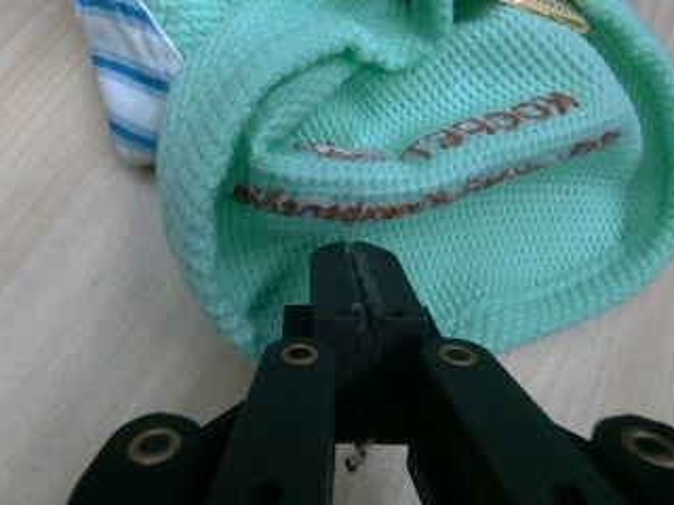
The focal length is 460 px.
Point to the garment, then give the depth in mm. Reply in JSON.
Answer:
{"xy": [451, 190], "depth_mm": 112}

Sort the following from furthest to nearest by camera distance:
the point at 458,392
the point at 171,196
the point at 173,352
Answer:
the point at 173,352
the point at 171,196
the point at 458,392

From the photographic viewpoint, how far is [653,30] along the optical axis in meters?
0.165

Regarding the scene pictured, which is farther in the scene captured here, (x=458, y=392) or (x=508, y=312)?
(x=508, y=312)

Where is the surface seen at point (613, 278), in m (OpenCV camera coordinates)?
(0.065, 0.006, 0.112)

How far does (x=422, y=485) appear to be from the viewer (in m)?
0.072

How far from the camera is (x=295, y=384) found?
0.063m

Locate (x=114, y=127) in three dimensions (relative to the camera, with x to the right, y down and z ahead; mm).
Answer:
(-54, -31, 108)

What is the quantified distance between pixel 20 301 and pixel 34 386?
0.020m

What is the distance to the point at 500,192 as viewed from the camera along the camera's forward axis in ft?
0.354

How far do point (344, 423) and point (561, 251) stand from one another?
0.228 ft

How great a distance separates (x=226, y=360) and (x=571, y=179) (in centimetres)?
9.3

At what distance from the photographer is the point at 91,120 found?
11.8 centimetres

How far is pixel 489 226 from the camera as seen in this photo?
0.352ft

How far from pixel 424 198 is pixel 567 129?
0.138ft

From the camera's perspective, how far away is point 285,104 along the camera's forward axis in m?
0.091

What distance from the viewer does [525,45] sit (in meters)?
0.119

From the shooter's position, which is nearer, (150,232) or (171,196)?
(171,196)
